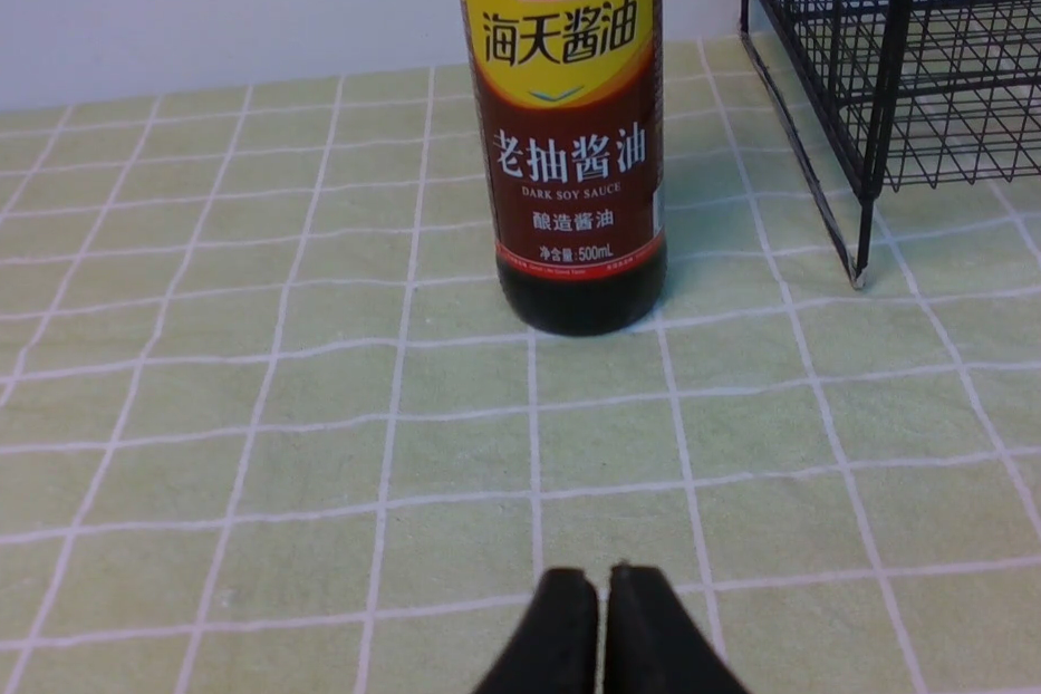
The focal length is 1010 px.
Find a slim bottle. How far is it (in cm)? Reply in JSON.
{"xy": [576, 176], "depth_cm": 32.8}
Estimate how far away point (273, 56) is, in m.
0.542
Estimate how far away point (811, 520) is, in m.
0.299
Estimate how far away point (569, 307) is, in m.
0.361
